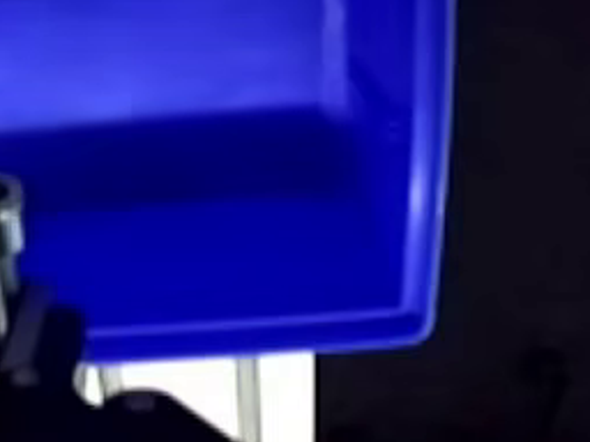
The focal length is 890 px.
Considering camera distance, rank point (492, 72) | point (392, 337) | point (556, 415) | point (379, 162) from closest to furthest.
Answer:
1. point (392, 337)
2. point (379, 162)
3. point (492, 72)
4. point (556, 415)

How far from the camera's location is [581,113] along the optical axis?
1.307 m

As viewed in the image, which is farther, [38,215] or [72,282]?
[38,215]

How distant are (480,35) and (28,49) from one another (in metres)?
1.038

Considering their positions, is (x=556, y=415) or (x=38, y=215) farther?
(x=556, y=415)

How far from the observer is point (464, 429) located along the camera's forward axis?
1565mm

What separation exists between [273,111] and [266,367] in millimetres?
100

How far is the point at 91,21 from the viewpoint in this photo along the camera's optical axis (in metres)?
0.252

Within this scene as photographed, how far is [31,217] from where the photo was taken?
272 millimetres

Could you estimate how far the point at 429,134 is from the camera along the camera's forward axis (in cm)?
20.9

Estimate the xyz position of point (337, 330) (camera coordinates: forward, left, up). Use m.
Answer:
(0.226, -0.011, -0.028)

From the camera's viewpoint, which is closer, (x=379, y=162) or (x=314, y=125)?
(x=379, y=162)

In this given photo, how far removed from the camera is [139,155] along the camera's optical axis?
27.3 cm

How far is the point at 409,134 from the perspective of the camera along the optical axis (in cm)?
21.6

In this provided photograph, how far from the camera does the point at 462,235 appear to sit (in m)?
1.363

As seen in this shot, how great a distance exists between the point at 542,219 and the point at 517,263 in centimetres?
8.4

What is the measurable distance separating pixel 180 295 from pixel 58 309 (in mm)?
73

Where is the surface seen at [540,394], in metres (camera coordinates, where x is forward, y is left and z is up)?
(1.565, -0.457, -0.315)

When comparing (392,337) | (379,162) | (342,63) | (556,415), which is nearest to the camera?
(392,337)

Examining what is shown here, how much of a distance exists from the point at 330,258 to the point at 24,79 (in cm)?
10.7

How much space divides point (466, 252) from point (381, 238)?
1.159 metres

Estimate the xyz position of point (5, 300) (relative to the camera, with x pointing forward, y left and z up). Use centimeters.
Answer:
(15.7, 5.3, -1.5)

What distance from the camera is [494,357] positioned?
1.500 m
